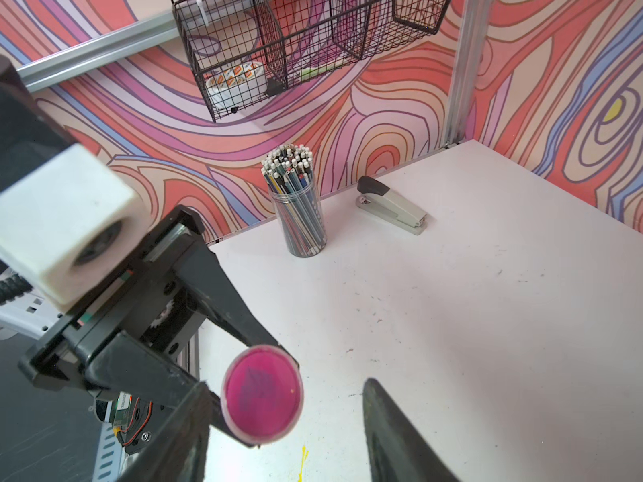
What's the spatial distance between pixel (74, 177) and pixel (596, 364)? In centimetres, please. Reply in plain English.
Best guess: 51.4 cm.
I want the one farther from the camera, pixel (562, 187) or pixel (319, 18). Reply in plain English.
Farther: pixel (562, 187)
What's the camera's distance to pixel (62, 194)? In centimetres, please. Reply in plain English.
I'd estimate 6.1 cm.
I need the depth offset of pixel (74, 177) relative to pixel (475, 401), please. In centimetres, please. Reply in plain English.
Around -28.8 cm, I think.
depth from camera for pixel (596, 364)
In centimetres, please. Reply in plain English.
Estimated at 36.5 cm.
